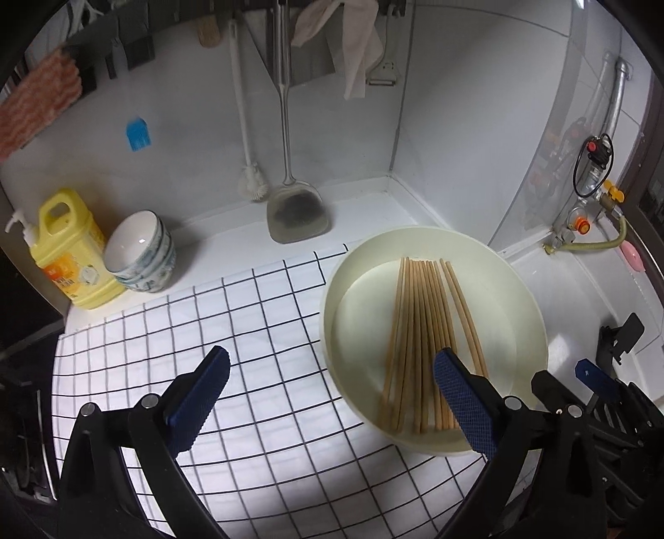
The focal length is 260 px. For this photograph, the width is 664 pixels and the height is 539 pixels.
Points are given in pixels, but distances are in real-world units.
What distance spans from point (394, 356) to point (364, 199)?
12.91 inches

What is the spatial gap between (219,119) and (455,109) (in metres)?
0.339

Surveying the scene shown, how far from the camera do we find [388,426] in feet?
0.754

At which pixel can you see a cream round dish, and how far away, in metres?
(523, 299), 0.279 metres

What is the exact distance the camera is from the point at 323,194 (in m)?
0.464

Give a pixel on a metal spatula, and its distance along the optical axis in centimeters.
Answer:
[297,212], 37.1 centimeters

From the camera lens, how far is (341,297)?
31.9cm

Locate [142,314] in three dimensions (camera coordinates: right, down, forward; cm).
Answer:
(-28.8, 5.8, 30.8)

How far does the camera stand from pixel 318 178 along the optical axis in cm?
44.2

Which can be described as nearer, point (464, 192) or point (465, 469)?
point (465, 469)

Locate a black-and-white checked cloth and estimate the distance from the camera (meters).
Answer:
(208,332), 0.312 meters

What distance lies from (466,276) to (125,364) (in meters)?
0.531

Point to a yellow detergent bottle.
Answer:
[69, 249]

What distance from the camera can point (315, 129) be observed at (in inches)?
14.33

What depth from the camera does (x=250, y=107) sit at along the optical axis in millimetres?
289

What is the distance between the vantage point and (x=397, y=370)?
0.270m

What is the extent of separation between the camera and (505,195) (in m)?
0.266

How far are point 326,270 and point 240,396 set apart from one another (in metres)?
0.209

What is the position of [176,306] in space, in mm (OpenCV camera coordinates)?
(-227, 43, 320)

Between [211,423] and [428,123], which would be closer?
[211,423]

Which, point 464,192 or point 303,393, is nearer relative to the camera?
point 303,393
